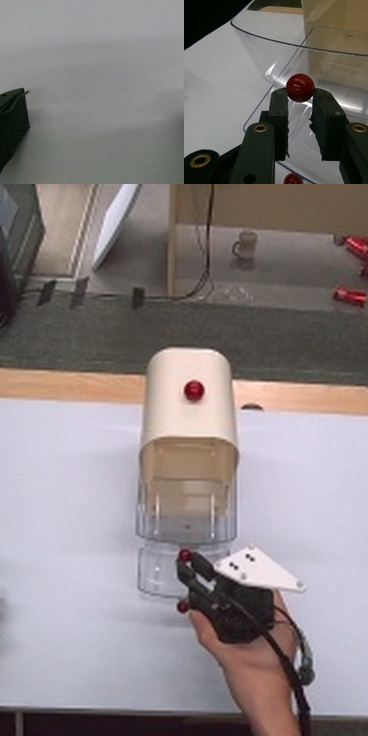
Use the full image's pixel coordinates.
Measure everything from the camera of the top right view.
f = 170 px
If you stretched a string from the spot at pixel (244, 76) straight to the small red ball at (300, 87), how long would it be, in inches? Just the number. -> 9.5
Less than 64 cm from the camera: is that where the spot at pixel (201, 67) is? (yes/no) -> yes
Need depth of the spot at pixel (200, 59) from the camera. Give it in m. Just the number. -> 0.416
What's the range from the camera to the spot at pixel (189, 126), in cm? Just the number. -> 27.0
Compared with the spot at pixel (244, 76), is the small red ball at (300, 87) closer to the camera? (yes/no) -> yes
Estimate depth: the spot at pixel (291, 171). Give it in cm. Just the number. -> 18.6
